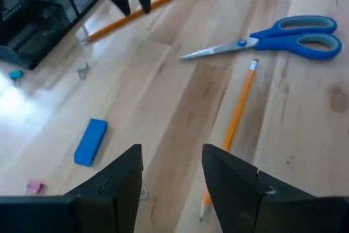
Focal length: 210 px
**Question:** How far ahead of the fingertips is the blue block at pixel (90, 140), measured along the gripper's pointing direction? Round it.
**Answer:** Looks like 4 inches.

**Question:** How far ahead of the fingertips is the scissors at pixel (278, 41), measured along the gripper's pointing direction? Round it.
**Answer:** Looks like 7 inches.

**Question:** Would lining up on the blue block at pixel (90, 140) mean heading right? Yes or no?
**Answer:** No.

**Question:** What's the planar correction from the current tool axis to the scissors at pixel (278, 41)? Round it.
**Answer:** Approximately 5 inches to the right and 2 inches up.

